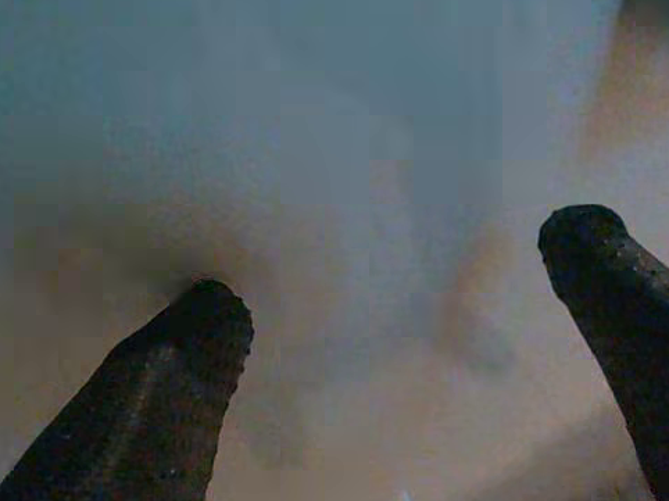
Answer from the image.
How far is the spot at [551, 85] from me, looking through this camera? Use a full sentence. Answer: The distance between the lens and the spot at [551, 85] is 10.0 cm.
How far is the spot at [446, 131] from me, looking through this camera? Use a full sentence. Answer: The distance between the lens and the spot at [446, 131] is 9.9 cm.
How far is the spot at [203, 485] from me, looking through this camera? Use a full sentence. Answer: The distance between the lens and the spot at [203, 485] is 8.3 cm.
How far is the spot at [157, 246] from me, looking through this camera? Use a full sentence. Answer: The distance between the lens and the spot at [157, 246] is 9.4 cm.
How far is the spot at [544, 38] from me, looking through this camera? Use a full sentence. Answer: The distance between the lens and the spot at [544, 38] is 9.2 cm.
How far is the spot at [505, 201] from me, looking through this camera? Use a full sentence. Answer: The distance between the lens and the spot at [505, 201] is 11.8 cm.
